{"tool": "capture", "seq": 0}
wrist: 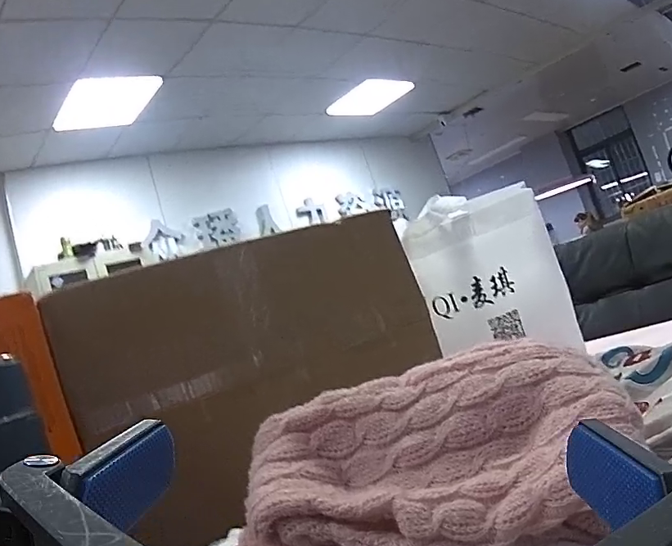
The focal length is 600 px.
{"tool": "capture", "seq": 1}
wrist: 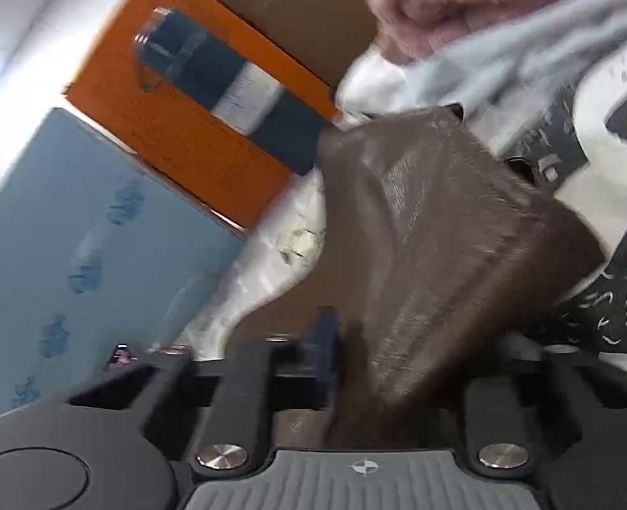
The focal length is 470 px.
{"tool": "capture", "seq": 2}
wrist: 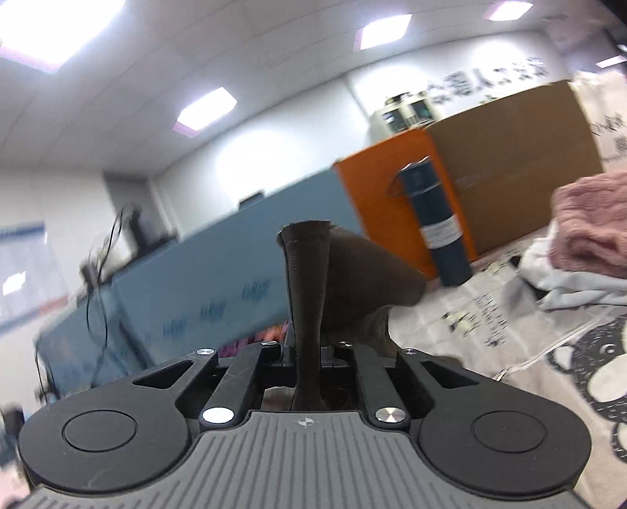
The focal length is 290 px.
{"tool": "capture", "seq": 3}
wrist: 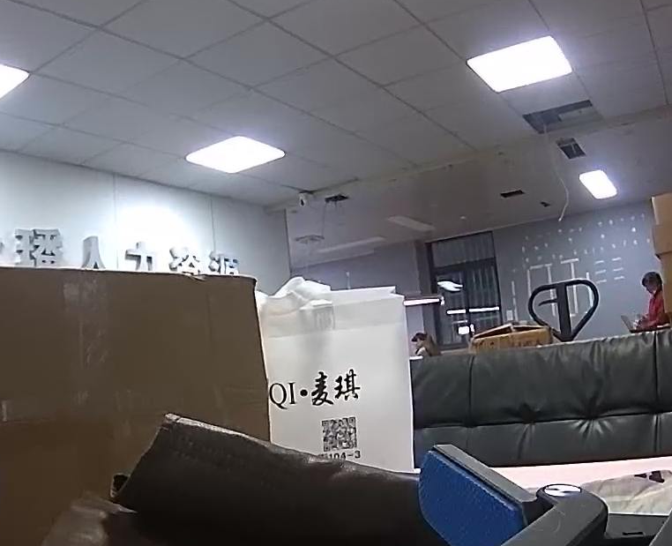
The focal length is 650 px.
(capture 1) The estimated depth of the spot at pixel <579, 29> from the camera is 0.2 m.
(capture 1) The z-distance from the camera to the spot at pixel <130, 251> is 0.5 m.
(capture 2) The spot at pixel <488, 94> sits 3.3 m from the camera.
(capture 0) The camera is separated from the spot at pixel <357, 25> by 3.6 m.
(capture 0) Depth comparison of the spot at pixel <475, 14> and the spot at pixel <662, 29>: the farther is the spot at pixel <662, 29>.
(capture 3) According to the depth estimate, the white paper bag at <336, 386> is 0.8 m from the camera.
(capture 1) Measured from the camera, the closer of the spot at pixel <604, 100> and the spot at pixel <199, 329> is the spot at pixel <604, 100>.
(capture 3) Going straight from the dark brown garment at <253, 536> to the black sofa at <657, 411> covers 1.5 m.
